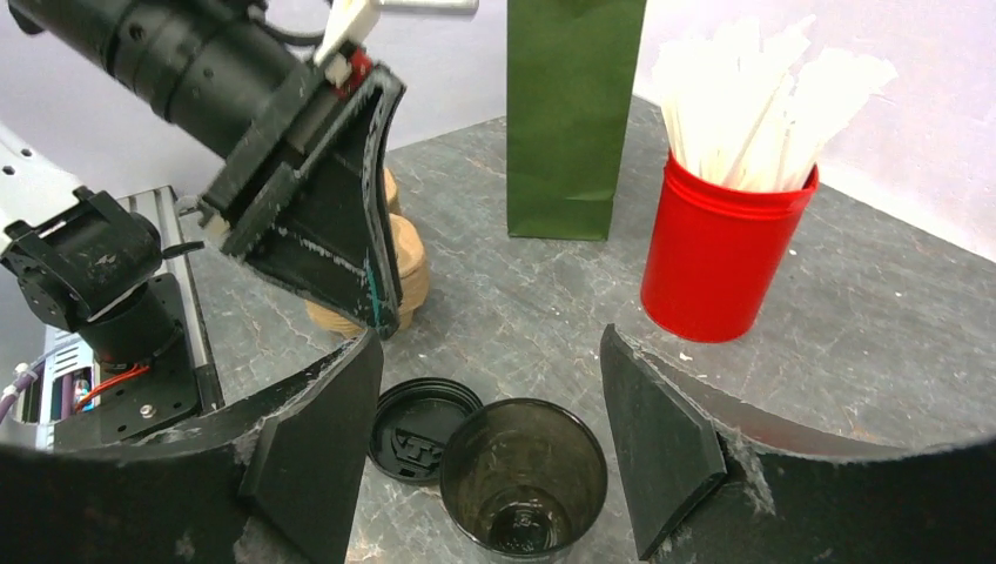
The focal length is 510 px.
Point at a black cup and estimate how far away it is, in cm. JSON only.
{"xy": [524, 475], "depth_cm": 32.4}
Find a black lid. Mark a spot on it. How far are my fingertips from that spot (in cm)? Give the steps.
Where the fingertips would meet: at (490, 340), depth: about 15.0 cm
Black lid: at (423, 408), depth: about 40.4 cm
Ahead = object depth - fingertip depth = 40.4 - 15.0 = 25.4 cm
Right of the fingertips: about -5.6 cm
Down from the fingertips: about 8.2 cm
Straight-line distance = sqrt(ahead^2 + right^2 + down^2) = sqrt(25.4^2 + (-5.6)^2 + 8.2^2) = 27.3 cm
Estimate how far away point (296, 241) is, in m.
0.224
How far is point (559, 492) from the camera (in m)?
0.323
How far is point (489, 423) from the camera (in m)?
0.296
